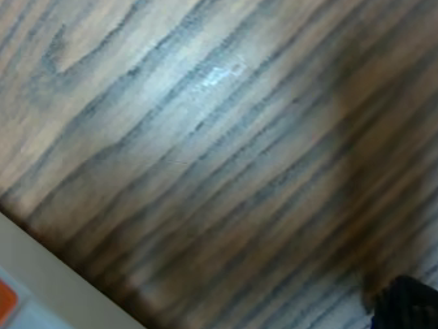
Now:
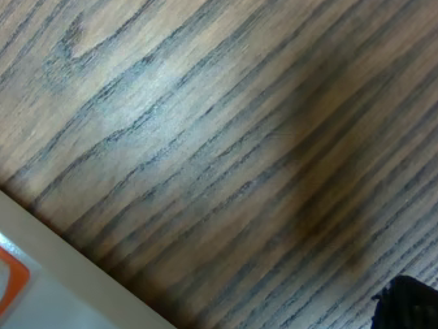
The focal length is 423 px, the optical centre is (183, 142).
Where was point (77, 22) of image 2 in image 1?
[60, 35]
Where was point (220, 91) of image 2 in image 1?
[210, 105]
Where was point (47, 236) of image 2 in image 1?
[39, 255]
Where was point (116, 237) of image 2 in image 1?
[109, 256]
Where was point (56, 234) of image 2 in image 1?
[50, 252]
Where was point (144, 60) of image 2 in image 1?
[130, 73]
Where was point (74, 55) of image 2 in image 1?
[59, 70]
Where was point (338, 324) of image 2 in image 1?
out of view
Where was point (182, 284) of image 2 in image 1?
[177, 305]
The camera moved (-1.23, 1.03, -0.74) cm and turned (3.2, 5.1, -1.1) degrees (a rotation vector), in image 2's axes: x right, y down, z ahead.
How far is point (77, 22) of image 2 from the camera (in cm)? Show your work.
In image 1: (60, 35)
Lens distortion: small
With the camera's turn undone = (60, 35) rotated by (-3.2, -5.1, 1.1) degrees = (22, 54)
Shift in x = 22 - 77 = -55 px
Pixels from centre = 22 - 183 = -161 px
Depth = (focal length · move right - pixels from centre · move ahead) / shift = (423 · (-1.23) - (-161) · (-0.74)) / (-55) = (-520.29 - 119.14) / (-55) = -639.43 / (-55) = 11.6 cm
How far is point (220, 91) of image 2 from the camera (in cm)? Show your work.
In image 1: (210, 105)
Lens distortion: small
With the camera's turn undone = (210, 105) rotated by (-3.2, -5.1, 1.1) degrees = (173, 129)
Shift in x = 173 - 220 = -47 px
Pixels from centre = 173 - 183 = -10 px
Depth = (focal length · move right - pixels from centre · move ahead) / shift = (423 · (-1.23) - (-10) · (-0.74)) / (-47) = (-520.29 - 7.4) / (-47) = -527.69 / (-47) = 11.2 cm
